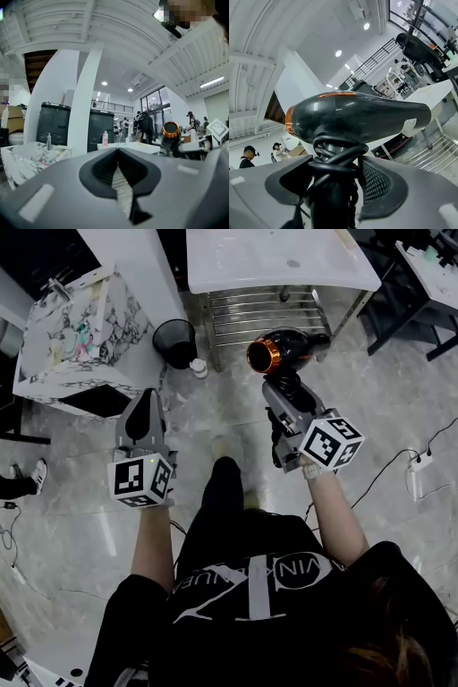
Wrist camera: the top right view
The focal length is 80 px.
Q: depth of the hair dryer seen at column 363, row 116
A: I'd estimate 10 cm.
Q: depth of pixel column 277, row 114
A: I'd estimate 242 cm.
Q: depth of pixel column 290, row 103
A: I'd estimate 150 cm.
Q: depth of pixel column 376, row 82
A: I'd estimate 565 cm.
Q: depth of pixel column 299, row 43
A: I'd estimate 118 cm.
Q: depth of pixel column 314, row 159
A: I'd estimate 9 cm.
